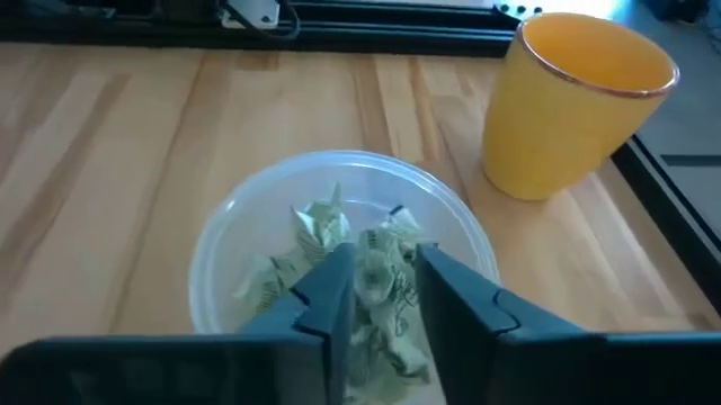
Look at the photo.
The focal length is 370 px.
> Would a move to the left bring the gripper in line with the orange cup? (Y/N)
N.
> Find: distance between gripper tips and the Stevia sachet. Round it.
About 1 inch.
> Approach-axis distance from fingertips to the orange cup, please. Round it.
About 4 inches.
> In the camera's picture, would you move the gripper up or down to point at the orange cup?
Up.
